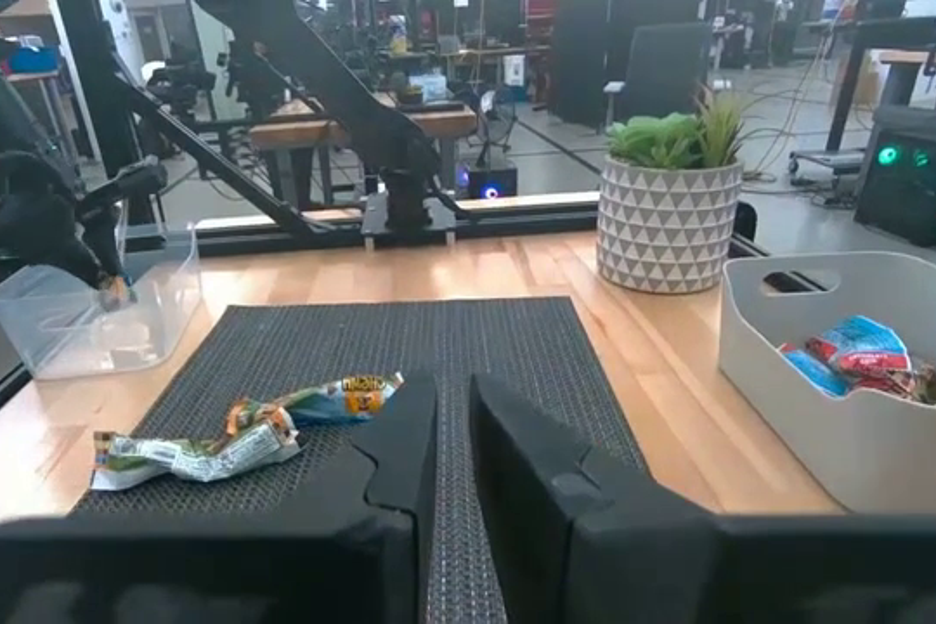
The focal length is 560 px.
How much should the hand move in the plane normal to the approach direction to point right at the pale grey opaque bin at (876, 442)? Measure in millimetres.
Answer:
Right: 228 millimetres; down: 106 millimetres.
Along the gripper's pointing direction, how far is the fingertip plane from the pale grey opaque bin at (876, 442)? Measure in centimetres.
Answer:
14.5 centimetres.
